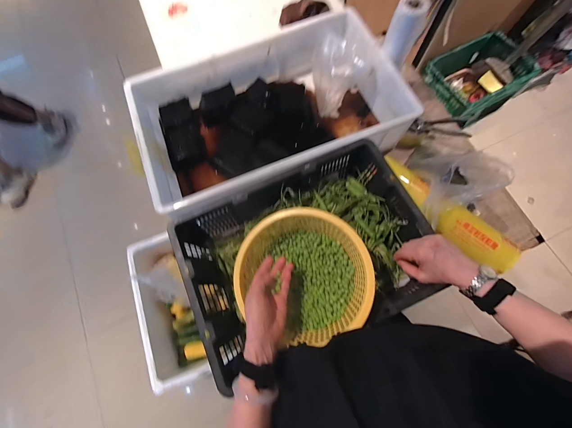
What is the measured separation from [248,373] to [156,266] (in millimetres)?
884

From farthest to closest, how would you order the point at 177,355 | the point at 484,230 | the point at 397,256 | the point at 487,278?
1. the point at 177,355
2. the point at 484,230
3. the point at 397,256
4. the point at 487,278

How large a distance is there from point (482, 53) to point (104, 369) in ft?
9.33

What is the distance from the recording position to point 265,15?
0.79 metres

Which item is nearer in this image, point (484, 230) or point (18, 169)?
point (484, 230)

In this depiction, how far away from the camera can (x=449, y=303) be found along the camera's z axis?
2.835ft

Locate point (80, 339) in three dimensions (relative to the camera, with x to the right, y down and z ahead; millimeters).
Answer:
(-1013, 620, 1248)

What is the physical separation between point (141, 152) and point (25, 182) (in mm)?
1346

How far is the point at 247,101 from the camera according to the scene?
76.3 cm

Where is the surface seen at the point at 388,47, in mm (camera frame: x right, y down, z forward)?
(247, -402, 612)

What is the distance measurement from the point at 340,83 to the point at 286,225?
1.340ft

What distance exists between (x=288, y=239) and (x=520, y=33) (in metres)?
2.10

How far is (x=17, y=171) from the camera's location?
1340mm

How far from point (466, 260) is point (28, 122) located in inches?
79.57

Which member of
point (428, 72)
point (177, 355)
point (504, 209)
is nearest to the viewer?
point (504, 209)

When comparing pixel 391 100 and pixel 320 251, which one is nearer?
pixel 320 251

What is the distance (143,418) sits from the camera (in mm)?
1502

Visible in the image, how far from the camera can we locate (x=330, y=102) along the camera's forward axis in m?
0.70

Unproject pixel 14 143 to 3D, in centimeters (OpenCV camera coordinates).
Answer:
(-142.3, -37.1, 132.7)

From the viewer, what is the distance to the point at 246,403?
1.170 feet

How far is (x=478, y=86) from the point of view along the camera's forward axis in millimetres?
1564

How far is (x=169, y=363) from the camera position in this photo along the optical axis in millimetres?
1037
